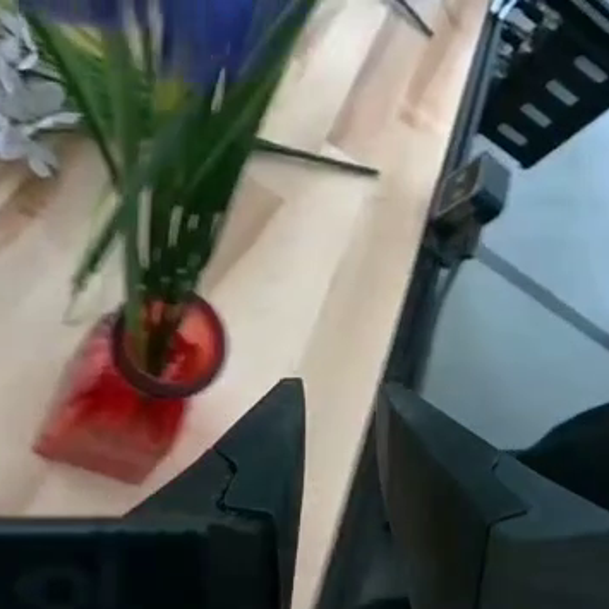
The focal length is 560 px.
The gap from the gripper tips to the red vase is around 12.3 centimeters.
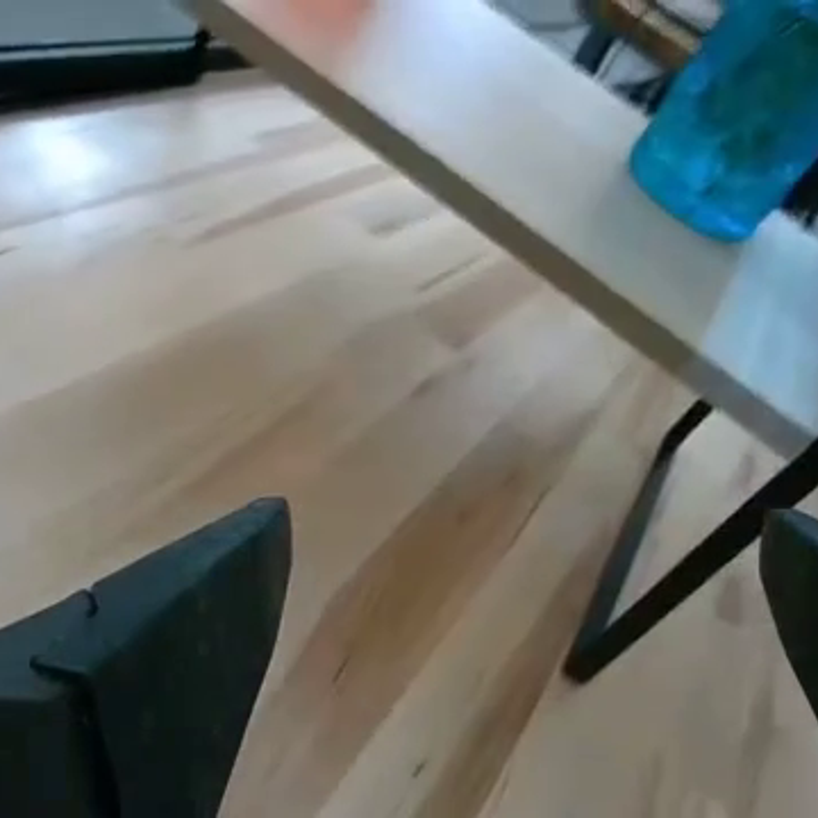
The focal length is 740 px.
The gap from the gripper tips to the blue vase is around 23.5 centimeters.
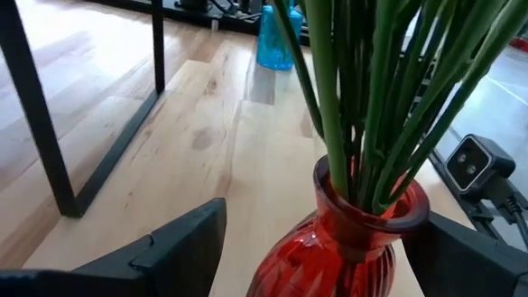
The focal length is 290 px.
The gap from the gripper tips to the blue vase is around 40.2 centimeters.
